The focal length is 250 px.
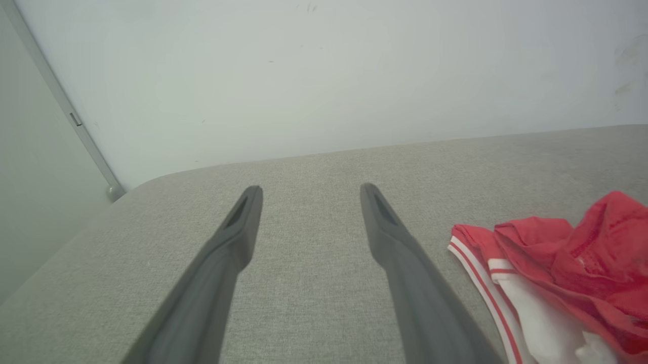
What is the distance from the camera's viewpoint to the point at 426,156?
0.403 m

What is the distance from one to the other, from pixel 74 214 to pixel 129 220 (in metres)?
0.461

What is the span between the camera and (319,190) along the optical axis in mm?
352

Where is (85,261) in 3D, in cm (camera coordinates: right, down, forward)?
(-30.2, 11.0, 29.4)

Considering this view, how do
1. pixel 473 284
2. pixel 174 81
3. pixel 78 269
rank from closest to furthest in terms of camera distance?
pixel 473 284 → pixel 78 269 → pixel 174 81

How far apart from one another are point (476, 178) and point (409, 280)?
0.318 metres

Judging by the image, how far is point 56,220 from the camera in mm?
578

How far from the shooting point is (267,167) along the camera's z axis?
0.454m

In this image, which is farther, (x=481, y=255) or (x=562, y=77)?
(x=562, y=77)

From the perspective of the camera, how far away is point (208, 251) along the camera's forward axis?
73 mm

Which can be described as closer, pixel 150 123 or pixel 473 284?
pixel 473 284

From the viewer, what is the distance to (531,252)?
0.573 feet

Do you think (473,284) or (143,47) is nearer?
(473,284)

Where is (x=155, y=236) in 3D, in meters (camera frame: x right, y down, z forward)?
(-0.221, 0.081, 0.313)

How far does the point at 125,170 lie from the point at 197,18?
518 mm

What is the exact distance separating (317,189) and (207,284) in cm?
29.1

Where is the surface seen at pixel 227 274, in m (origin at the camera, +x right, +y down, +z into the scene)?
(-0.029, 0.030, 0.072)

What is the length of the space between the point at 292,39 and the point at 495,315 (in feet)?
1.917

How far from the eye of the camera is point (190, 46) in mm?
561

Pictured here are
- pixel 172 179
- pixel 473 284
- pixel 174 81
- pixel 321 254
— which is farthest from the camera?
pixel 174 81

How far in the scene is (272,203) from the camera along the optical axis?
1.104 ft

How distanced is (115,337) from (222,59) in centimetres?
55.9

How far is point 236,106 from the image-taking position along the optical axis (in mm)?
627
